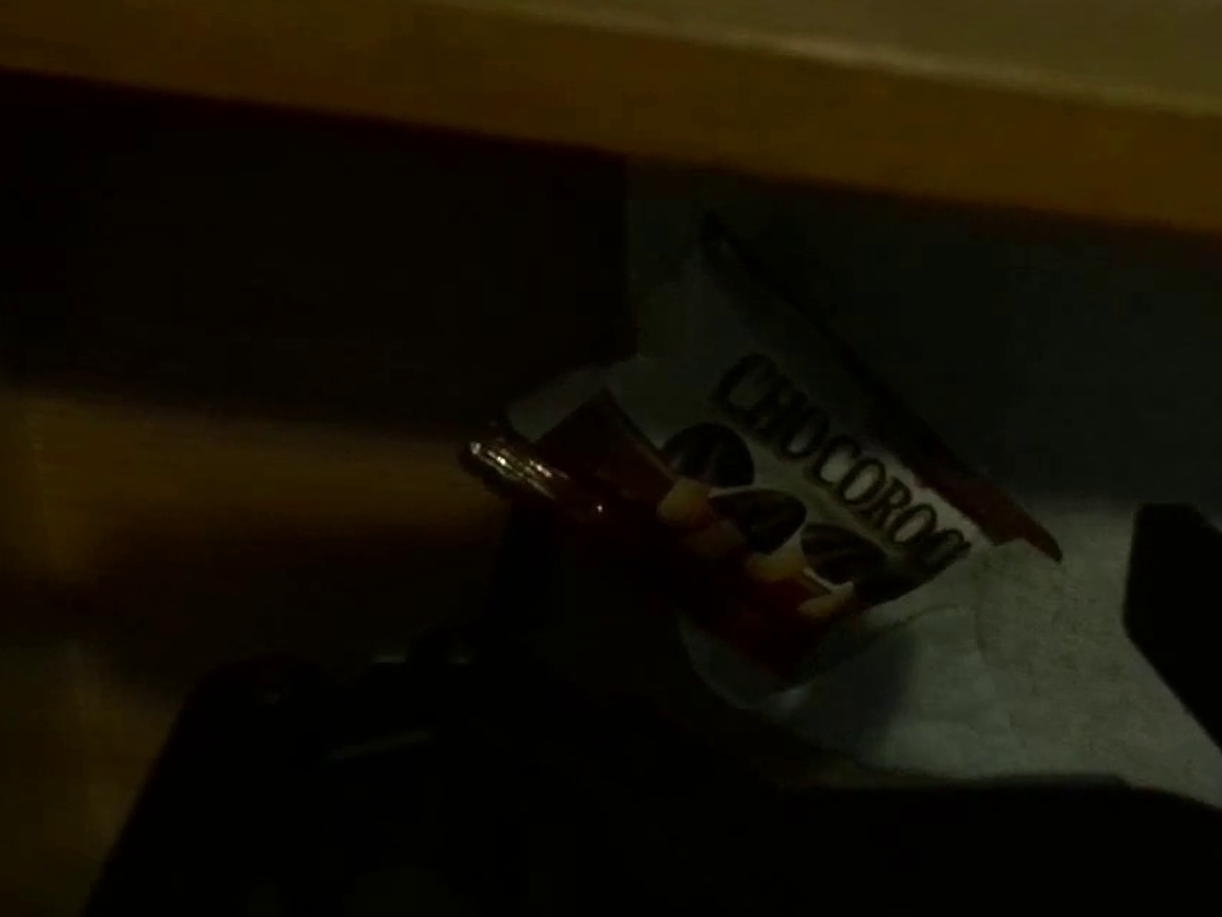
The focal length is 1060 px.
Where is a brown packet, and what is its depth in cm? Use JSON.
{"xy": [732, 441], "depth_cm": 22.9}
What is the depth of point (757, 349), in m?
0.220
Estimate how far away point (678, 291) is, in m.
0.218
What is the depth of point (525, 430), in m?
0.237
